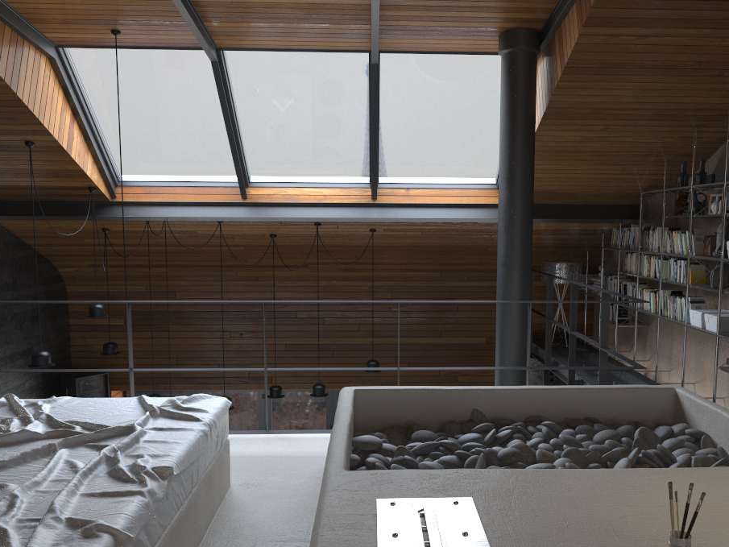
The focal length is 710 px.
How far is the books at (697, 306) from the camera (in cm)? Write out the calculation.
Endpoints: (695, 296), (695, 325)
Physical span ≈ 24.7 cm
Span in the image = 325 − 296 = 29 px
Distance from the camera = focal length × physical span ÷ span in the image = 710 × 24.7 ÷ 29 = 604.7 cm
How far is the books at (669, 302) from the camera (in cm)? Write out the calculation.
Endpoints: (670, 290), (670, 318)
Physical span ≈ 25.9 cm
Span in the image = 318 − 290 = 28 px
Distance from the camera = focal length × physical span ÷ span in the image = 710 × 25.9 ÷ 28 = 656.8 cm
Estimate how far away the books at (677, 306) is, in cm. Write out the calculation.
Endpoints: (676, 295), (677, 320)
Physical span ≈ 22.6 cm
Span in the image = √((677 − 676)² + (320 − 295)²) = 25 px
Distance from the camera = focal length × physical span ÷ span in the image = 710 × 22.6 ÷ 25 = 641.8 cm
